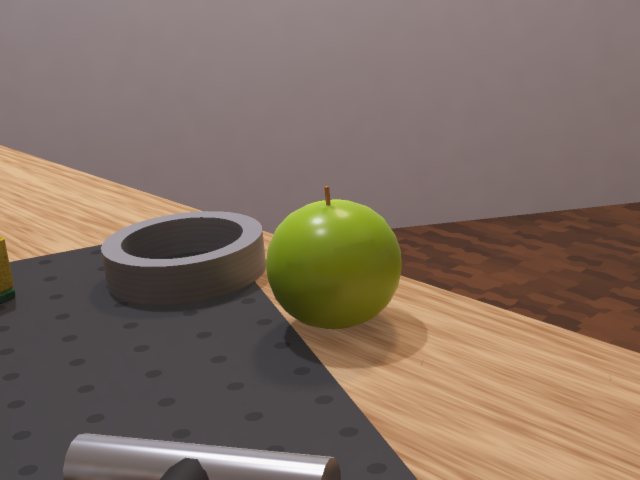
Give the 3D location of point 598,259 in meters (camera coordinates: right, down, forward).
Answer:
(0.705, 0.049, 2.896)

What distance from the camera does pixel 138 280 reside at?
67.2 cm

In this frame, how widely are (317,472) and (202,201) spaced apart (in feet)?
9.16

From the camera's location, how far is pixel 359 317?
59.6cm

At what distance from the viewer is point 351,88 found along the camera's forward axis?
122.88 inches

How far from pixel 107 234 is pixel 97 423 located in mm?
286

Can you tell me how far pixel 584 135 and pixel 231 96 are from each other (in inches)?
39.04

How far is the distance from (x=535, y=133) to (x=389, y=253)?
2680 mm

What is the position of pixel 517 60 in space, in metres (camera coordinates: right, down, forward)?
(0.539, -0.490, 3.125)

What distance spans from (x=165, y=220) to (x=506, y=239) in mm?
2424

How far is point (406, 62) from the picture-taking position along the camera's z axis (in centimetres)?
310.7

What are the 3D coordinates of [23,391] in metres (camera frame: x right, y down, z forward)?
(-0.150, 0.077, 0.580)

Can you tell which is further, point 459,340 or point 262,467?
point 459,340

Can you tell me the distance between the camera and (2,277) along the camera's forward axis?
2.279ft

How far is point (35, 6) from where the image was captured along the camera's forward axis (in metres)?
3.00

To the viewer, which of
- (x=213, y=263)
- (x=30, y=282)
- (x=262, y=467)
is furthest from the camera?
(x=30, y=282)

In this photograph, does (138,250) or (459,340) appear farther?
(138,250)

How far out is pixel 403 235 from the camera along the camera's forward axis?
3198 mm

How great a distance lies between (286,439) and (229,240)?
0.827ft

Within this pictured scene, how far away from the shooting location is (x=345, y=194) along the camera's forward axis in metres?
3.22

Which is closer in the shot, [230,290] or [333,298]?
[333,298]

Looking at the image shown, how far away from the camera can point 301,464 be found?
1.432 ft

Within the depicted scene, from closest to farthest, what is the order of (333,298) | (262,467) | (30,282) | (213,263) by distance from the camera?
(262,467)
(333,298)
(213,263)
(30,282)
